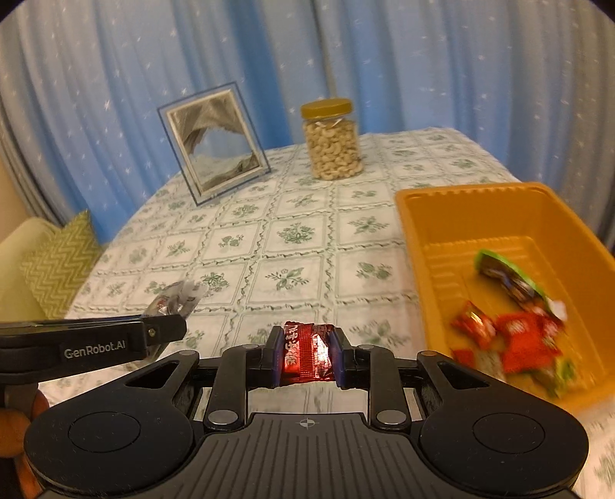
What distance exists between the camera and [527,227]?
28.5cm

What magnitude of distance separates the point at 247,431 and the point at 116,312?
406 millimetres

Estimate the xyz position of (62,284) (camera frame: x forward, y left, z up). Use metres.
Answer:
(0.752, 0.868, -0.065)

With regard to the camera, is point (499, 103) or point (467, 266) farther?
point (499, 103)

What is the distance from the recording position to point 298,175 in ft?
1.836

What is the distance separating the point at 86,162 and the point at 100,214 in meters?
0.245

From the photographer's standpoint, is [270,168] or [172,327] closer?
[172,327]

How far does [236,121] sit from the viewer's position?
20.63 inches

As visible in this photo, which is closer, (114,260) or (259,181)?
(114,260)

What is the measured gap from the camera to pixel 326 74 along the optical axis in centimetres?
63.5

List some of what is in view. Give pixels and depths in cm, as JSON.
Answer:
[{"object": "zigzag cushion", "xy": [60, 260], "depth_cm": 74.5}]

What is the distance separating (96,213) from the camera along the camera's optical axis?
100.1 centimetres

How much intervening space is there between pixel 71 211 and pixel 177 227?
0.976m

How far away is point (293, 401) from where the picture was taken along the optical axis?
21.9 centimetres

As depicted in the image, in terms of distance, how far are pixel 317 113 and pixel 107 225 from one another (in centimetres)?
108.4

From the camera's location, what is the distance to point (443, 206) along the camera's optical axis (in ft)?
0.984

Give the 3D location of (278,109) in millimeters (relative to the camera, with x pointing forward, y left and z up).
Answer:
(745, 80, 451)

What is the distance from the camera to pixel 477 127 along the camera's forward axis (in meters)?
0.710
